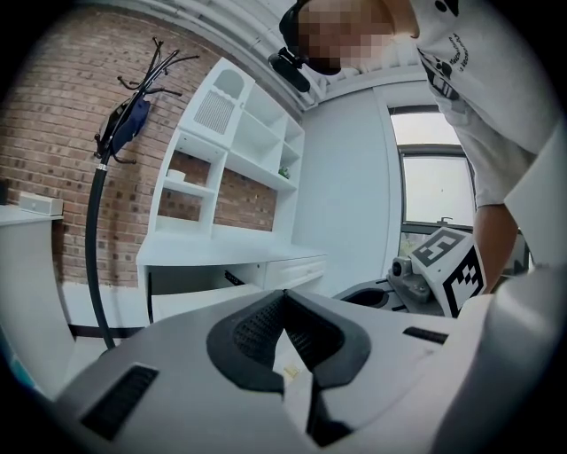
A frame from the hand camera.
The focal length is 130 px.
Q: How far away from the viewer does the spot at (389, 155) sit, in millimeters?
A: Roughly 1080 mm from the viewpoint.
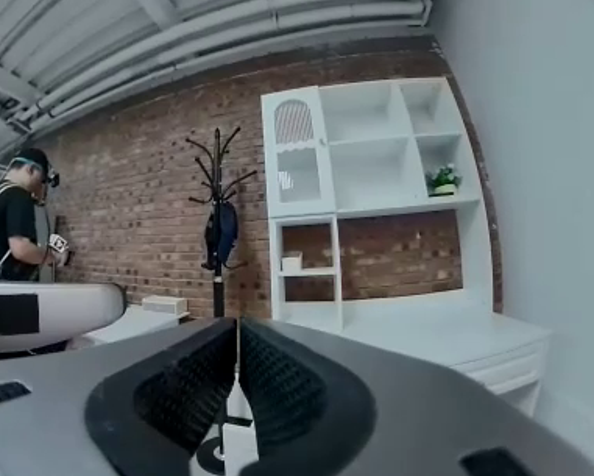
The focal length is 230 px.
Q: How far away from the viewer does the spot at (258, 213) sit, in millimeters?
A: Roughly 1465 mm from the viewpoint.
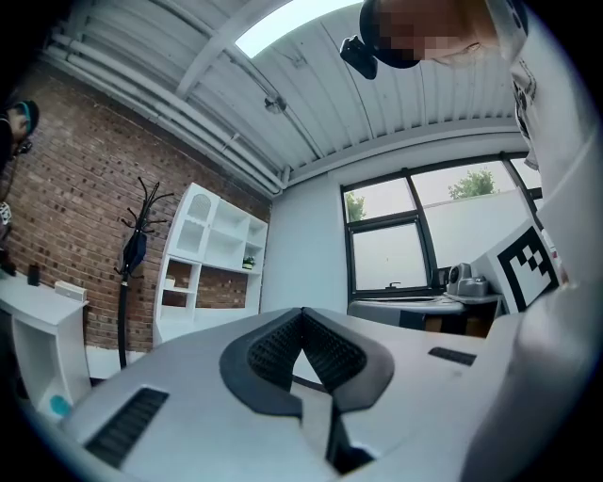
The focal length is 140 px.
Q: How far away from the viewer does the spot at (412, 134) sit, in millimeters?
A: Roughly 1313 mm from the viewpoint.
